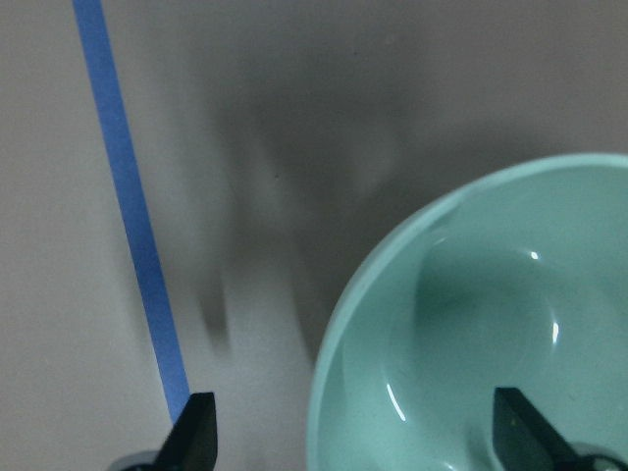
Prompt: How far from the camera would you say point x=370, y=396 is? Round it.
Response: 18 cm

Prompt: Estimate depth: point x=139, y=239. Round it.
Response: 18 cm

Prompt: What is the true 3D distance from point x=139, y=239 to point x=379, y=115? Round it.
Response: 11 cm

